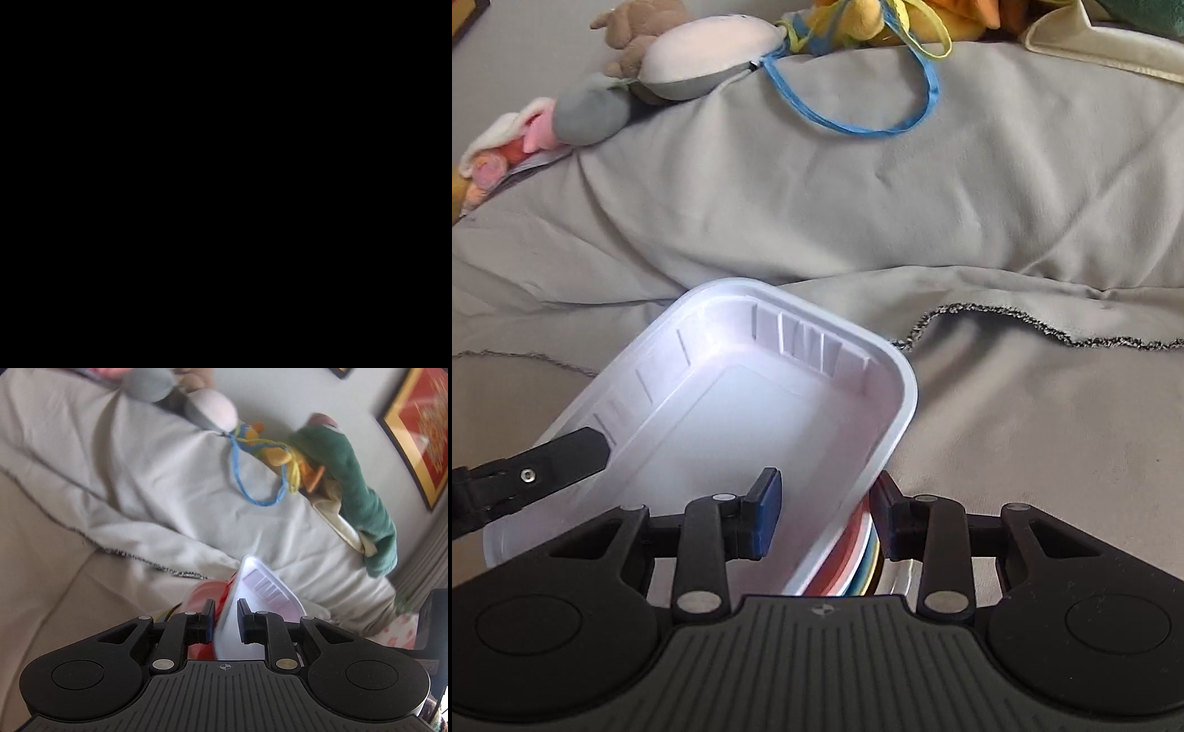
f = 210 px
Point column 134, row 484 sits deeper in the scene than point column 177, row 664, by 344 mm.
Comparing the green cloth @ column 361, row 491 and point column 125, row 461, the more distant object is the green cloth @ column 361, row 491.
For point column 62, row 605 versus point column 56, row 479, closer to the camera is point column 62, row 605.
Point column 65, row 560 has a depth from the camera of 277 mm.
The green cloth @ column 361, row 491 and point column 65, row 560 are 671 mm apart.
The distance from the camera to point column 318, row 584 is 625 mm.
The distance of point column 56, row 479 from point column 125, row 461 is about 206 mm.
